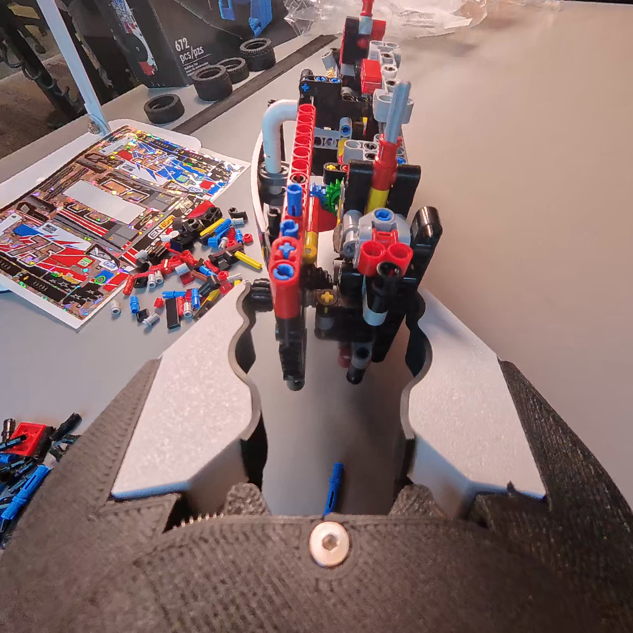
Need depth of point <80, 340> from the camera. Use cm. 23.1
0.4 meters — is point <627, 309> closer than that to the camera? yes
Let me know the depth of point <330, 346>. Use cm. 19.9
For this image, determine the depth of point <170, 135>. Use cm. 36.6
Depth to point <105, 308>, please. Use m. 0.244
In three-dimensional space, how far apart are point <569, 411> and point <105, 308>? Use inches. 11.5
